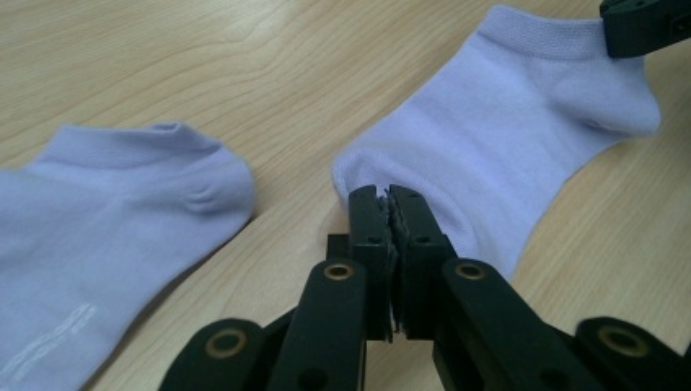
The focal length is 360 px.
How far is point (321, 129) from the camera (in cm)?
17.5
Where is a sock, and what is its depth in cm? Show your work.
Pixel: (532, 101)
Edge pixels: (435, 75), (556, 193)
Size in the image = sqrt((556 - 435)^2 + (193 - 75)^2) = 169 px
True size: about 8.1 cm
Distance = focal length * true size / size in the image = 360 * 8.1 / 169 = 17.3 cm
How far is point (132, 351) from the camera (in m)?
0.125
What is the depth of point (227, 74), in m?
0.185
